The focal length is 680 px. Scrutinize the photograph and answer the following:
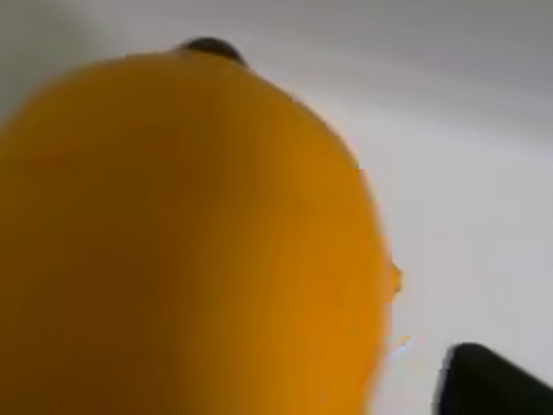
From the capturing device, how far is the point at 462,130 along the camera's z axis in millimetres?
225

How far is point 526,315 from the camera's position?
0.207 metres

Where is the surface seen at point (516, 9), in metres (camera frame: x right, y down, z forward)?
(0.079, -0.068, 0.246)

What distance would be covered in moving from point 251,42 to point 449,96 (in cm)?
6.5

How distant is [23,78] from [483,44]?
151 mm

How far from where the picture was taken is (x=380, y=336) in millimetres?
190

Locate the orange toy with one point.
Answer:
(149,303)

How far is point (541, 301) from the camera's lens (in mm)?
210

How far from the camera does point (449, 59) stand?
9.20 inches

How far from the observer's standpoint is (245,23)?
0.734ft

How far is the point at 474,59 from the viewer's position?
0.772 feet

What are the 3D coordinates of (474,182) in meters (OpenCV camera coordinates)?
(0.058, -0.008, 0.219)

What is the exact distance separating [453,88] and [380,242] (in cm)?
6.2

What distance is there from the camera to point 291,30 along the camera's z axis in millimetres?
226
